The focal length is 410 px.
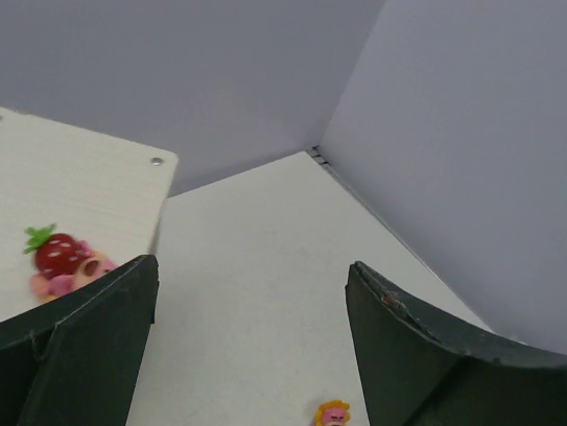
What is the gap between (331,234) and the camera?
3.019 feet

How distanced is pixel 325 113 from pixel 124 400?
998 millimetres

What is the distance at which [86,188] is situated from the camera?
361 millimetres

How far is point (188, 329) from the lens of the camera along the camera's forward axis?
26.29 inches

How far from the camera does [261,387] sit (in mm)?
641

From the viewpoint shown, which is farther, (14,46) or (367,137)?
(367,137)

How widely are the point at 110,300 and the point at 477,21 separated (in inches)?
33.87

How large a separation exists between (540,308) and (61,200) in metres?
0.886

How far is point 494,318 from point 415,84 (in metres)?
0.543

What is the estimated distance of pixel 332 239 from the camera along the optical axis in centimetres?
91.1

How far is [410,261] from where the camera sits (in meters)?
0.939

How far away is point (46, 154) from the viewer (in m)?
0.374

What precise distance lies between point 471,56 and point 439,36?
8.0cm

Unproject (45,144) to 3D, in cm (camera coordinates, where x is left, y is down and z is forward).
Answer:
(22.8, -6.6, 38.2)

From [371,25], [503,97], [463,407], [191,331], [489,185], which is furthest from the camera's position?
[371,25]

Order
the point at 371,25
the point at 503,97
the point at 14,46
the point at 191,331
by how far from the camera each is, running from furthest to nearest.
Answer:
the point at 371,25, the point at 503,97, the point at 191,331, the point at 14,46

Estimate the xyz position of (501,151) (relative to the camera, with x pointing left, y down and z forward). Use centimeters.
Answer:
(-41.9, -11.7, 80.6)

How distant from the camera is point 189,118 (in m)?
0.746

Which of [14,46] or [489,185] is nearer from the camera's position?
[14,46]

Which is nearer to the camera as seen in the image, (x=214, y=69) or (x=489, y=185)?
(x=214, y=69)

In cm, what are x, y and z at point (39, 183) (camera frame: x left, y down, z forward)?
(21.5, -2.6, 35.0)

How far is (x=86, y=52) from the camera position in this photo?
0.532 metres

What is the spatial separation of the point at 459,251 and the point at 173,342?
2.134ft
